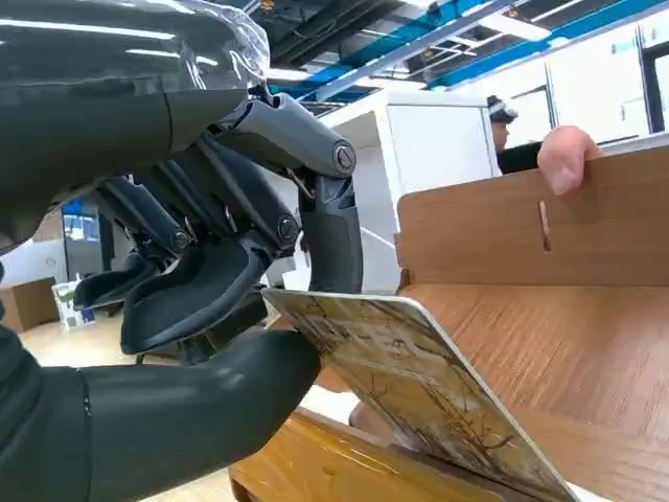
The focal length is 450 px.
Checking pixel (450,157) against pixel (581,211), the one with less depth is pixel (581,211).
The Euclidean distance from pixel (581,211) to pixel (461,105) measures 12.9 inches.
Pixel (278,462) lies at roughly 6.8 inches from the camera.
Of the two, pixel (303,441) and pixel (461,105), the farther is pixel (461,105).
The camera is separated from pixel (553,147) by 8.5 inches.
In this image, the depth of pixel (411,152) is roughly 17.9 inches.
